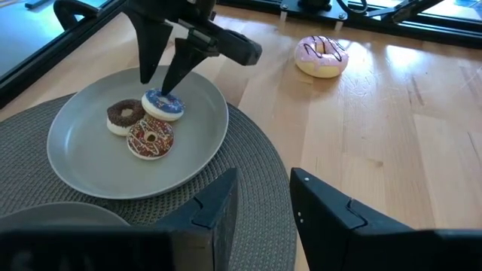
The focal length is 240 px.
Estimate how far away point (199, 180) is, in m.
0.259
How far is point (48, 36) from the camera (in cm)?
41.6
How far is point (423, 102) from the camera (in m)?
0.352
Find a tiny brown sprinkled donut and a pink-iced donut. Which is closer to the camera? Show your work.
Tiny brown sprinkled donut: at (151, 132), depth: about 26.6 cm
Pink-iced donut: at (320, 53), depth: about 36.7 cm
Compare the depths: 26.6 < 36.7
Answer: tiny brown sprinkled donut
